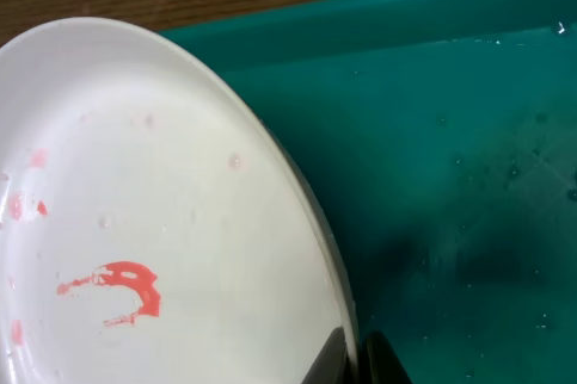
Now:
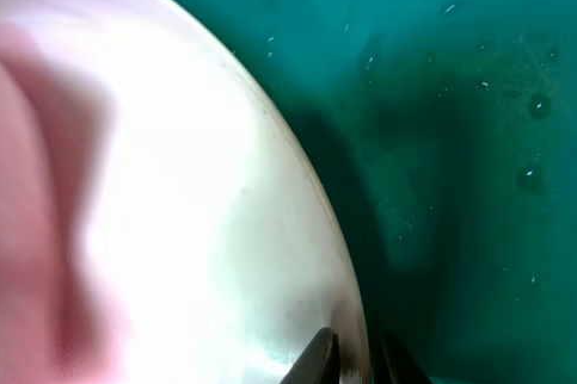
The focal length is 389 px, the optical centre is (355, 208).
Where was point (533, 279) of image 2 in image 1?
out of view
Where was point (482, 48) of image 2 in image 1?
[490, 244]
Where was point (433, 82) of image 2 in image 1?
[465, 270]
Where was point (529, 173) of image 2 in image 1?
[544, 316]
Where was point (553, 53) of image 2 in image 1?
[535, 240]
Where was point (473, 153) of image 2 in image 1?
[503, 309]
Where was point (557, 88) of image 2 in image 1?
[544, 260]
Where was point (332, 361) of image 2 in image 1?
on the gripper
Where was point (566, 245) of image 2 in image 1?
out of view
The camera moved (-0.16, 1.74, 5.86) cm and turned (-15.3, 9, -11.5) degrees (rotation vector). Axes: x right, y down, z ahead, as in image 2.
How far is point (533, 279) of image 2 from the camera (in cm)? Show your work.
Match in image 1: out of view, so can't triangulate
Depth by eye ≈ 8.9 cm
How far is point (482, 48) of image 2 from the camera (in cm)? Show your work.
Match in image 1: (490, 244)
Lens distortion: small
Corrected for the turn = (490, 244) rotated by (15.3, -9, 11.5) degrees = (426, 160)
Disparity in y = 160 − 48 = 112 px
Pixels from centre = 160 − 208 = -48 px
Depth = (focal length × move down − pixels from centre × move ahead) / disparity = (389 × 1.74 − (-48) × 5.86) / 112 = (676.86 − (-281.28)) / 112 = 958.14 / 112 = 8.6 cm
